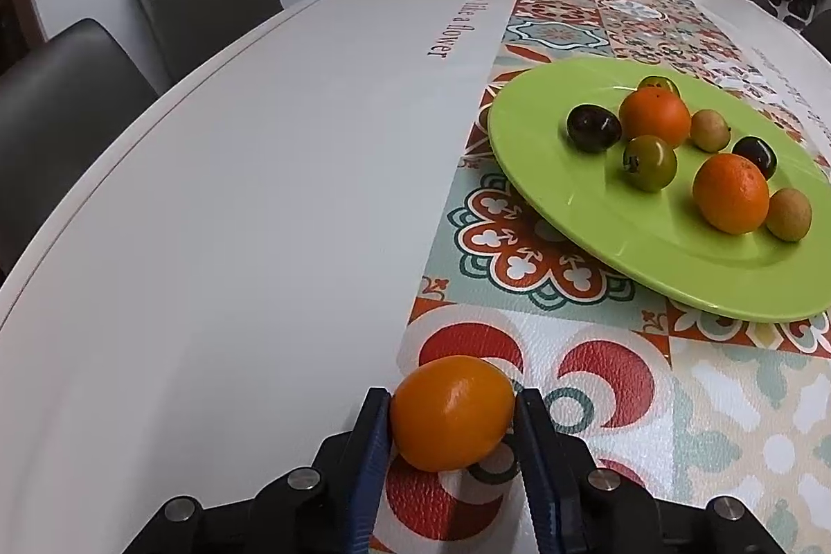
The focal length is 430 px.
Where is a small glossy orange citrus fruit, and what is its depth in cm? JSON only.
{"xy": [453, 421], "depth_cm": 10.2}
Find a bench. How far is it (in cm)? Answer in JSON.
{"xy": [216, 251], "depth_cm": 17.9}
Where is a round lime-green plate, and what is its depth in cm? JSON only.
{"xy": [721, 265], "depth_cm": 15.9}
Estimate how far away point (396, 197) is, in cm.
19.6
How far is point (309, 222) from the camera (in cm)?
18.8
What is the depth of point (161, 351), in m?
0.147
